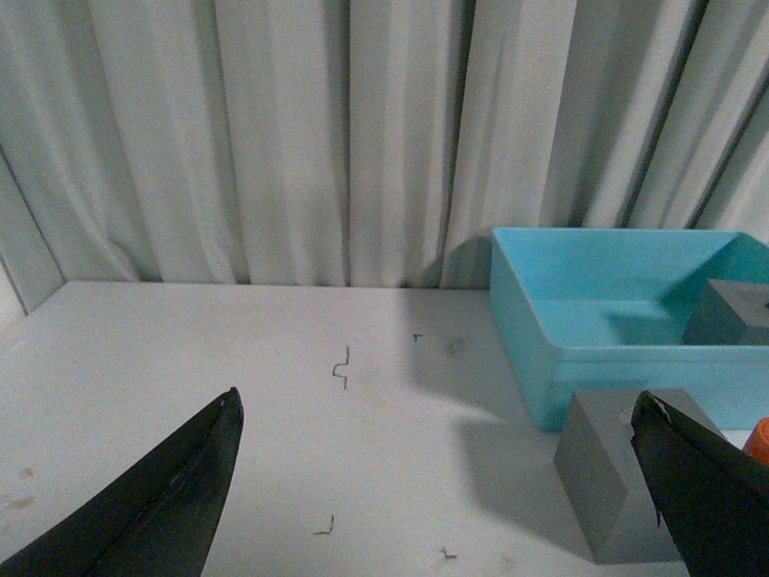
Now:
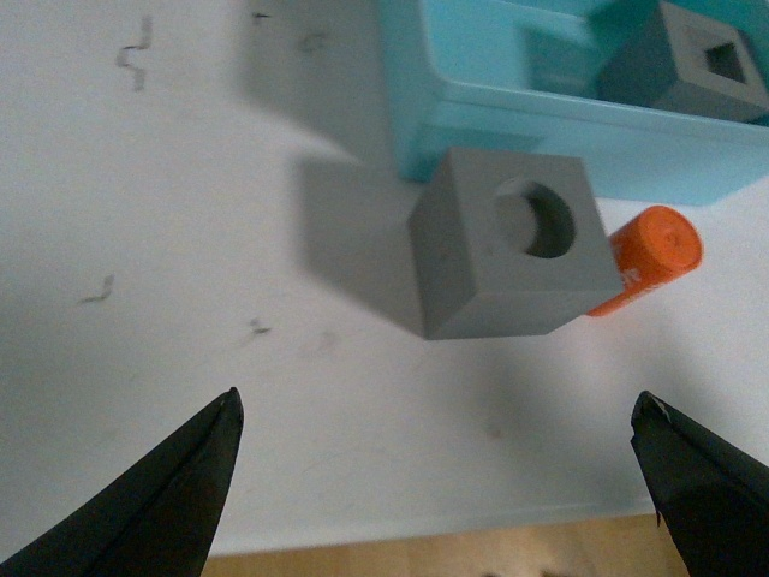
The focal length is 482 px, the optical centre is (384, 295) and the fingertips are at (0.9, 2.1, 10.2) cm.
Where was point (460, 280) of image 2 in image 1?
[611, 488]
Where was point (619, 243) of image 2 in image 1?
[749, 453]
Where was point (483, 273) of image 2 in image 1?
[627, 476]
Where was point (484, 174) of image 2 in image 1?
[609, 406]
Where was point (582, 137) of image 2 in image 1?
[681, 375]
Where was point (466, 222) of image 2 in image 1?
[603, 440]
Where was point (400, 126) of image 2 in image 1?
[531, 391]
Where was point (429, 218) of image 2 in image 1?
[572, 452]
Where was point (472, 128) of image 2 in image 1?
[589, 379]
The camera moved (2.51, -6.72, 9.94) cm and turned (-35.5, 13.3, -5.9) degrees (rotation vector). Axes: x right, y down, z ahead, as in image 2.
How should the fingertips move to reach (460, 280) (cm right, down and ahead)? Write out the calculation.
In image 1: (611, 488)
Lens distortion: small
Corrected for the turn = (611, 488) rotated by (35.5, -13.3, 5.9) degrees = (472, 189)
Parallax in y = 189 - 280 = -91 px
Pixels from centre = 189 - 295 = -106 px
Depth = (focal length * move down - pixels from centre * move ahead) / parallax = (482 * (-6.72) - (-106) * 9.94) / (-91) = (-3239.04 - (-1053.64)) / (-91) = -2185.4 / (-91) = 24.0 cm
Right of the camera = (x - centre x) * depth / focal length = (460 - 384) * 24.0 / 482 = 3.8 cm
Down from the camera = (y - centre y) * depth / focal length = (280 - 295) * 24.0 / 482 = -0.7 cm
Offset = (right, down, depth) - fingertips = (3.8, -0.7, 24.0) - (0.9, 2.1, 10.2) = (2.9, -2.8, 13.8) cm
Is that point where the fingertips would close? no
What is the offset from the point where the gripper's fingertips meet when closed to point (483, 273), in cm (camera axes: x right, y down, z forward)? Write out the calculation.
In image 1: (627, 476)
Lens distortion: small
Corrected for the turn = (627, 476) rotated by (35.5, -13.3, 5.9) degrees = (488, 180)
Parallax in y = 180 - 273 = -93 px
Pixels from centre = 180 - 295 = -115 px
Depth = (focal length * move down - pixels from centre * move ahead) / parallax = (482 * (-6.72) - (-115) * 9.94) / (-93) = (-3239.04 - (-1143.1)) / (-93) = -2095.94 / (-93) = 22.5 cm
Right of the camera = (x - centre x) * depth / focal length = (483 - 384) * 22.5 / 482 = 4.6 cm
Down from the camera = (y - centre y) * depth / focal length = (273 - 295) * 22.5 / 482 = -1.0 cm
Offset = (right, down, depth) - fingertips = (4.6, -1.0, 22.5) - (0.9, 2.1, 10.2) = (3.7, -3.1, 12.3) cm
Is that point where the fingertips would close? no
